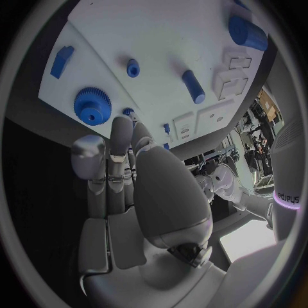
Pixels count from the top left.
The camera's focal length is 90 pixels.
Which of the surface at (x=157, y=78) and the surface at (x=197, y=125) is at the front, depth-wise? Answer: surface at (x=157, y=78)
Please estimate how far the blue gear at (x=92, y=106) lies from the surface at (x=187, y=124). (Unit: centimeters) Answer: 21
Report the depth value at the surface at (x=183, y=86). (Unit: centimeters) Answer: 11
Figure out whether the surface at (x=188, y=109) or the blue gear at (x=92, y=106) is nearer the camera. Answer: blue gear at (x=92, y=106)
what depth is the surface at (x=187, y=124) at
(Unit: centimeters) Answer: 21
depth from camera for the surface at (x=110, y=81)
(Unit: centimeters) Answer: 9
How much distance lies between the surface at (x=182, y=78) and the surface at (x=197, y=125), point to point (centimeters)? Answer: 16
